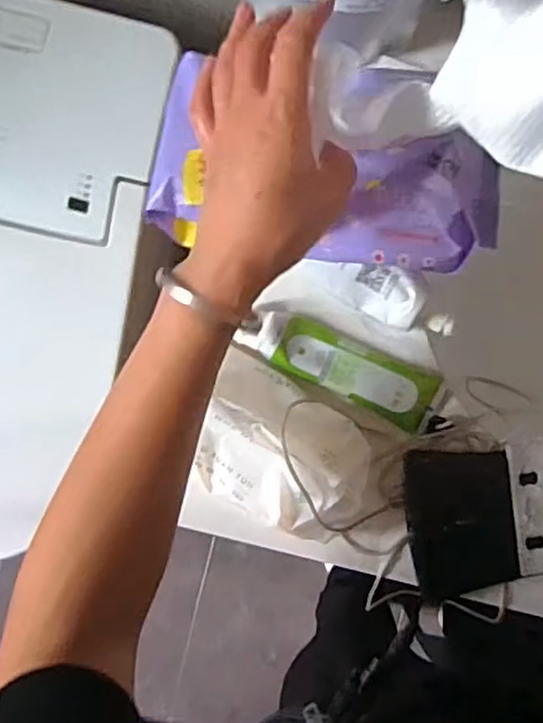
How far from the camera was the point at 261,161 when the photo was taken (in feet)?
1.13

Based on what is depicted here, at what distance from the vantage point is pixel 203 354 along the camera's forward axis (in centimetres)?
34.6

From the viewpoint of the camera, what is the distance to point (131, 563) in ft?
1.10

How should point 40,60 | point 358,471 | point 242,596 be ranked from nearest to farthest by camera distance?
1. point 358,471
2. point 40,60
3. point 242,596

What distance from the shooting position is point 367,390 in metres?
0.51

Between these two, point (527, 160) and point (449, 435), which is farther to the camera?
point (449, 435)

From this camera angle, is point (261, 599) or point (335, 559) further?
point (261, 599)

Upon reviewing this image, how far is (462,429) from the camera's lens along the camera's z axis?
525 millimetres

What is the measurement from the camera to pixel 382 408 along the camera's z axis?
20.63 inches

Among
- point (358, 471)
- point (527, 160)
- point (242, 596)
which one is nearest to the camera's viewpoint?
point (527, 160)

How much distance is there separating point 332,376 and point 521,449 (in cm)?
15.3

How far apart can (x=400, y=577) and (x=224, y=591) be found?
3.113 feet

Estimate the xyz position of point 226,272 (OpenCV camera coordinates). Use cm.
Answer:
(-2.1, -4.3, 34.4)

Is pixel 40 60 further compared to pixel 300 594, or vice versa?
pixel 300 594

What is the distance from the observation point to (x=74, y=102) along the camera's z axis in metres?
0.86

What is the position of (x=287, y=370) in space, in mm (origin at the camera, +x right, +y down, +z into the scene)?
(13, 8, 506)

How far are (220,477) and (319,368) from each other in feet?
0.36

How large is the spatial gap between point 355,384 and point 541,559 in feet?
0.64

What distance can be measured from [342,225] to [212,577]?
106.6 cm

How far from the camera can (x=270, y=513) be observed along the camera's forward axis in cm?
49.0

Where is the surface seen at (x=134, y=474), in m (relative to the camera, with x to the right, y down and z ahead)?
(-0.066, 0.056, 0.333)

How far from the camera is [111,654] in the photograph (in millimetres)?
333

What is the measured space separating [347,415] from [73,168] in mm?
529
